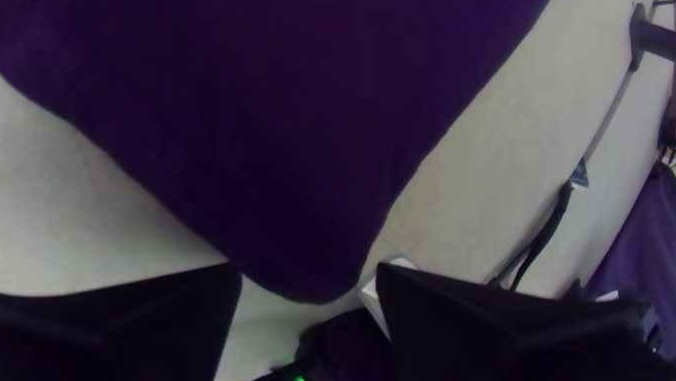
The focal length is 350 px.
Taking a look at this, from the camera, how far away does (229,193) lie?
98mm

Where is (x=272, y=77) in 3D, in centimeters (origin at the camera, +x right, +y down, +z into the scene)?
(-1.9, -3.2, 9.4)

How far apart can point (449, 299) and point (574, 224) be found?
0.292m

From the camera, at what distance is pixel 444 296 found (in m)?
0.068

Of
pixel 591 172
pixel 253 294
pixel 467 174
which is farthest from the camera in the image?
pixel 591 172

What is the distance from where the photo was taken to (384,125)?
0.120 m

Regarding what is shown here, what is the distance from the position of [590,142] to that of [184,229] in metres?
0.280

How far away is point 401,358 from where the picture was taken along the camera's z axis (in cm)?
9.4

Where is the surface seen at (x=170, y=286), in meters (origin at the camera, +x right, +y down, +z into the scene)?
(-0.036, 0.021, 0.067)

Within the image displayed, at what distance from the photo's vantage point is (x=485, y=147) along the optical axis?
0.156m

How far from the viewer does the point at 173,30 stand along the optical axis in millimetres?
76

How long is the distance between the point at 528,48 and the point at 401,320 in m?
0.139

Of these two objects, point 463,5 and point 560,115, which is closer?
point 463,5

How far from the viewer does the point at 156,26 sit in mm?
73

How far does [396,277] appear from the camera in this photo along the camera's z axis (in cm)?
9.8

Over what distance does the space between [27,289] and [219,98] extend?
105 millimetres

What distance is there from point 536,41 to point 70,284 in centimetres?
23.2

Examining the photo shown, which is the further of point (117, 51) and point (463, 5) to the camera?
point (463, 5)

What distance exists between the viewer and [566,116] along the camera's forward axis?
182mm

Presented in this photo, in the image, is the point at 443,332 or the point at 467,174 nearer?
the point at 443,332

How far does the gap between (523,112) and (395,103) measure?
0.287 feet

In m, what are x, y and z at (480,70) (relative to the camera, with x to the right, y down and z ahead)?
(0.060, -0.049, 0.129)

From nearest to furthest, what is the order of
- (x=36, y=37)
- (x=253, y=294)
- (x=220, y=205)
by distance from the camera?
1. (x=36, y=37)
2. (x=220, y=205)
3. (x=253, y=294)
